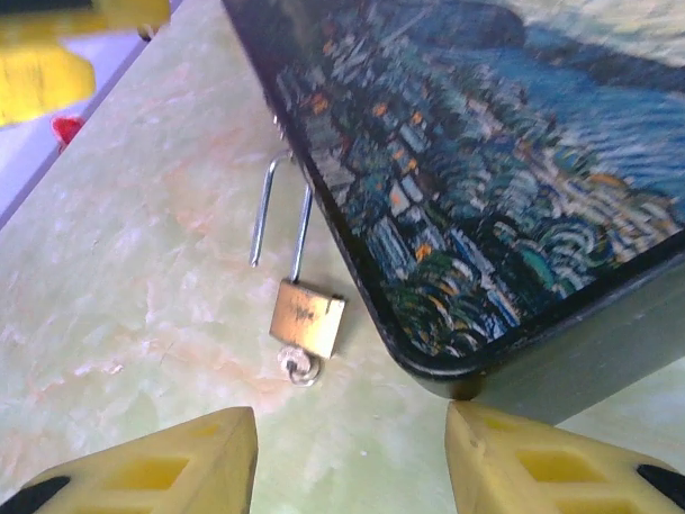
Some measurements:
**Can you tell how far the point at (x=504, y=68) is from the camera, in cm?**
10.8 cm

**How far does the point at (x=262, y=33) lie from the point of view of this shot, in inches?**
7.1 in

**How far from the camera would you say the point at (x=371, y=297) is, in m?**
0.094 m

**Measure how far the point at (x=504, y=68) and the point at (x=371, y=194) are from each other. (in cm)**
4.6 cm

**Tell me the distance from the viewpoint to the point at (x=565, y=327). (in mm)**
75 mm

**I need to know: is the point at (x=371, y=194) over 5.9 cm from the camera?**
yes

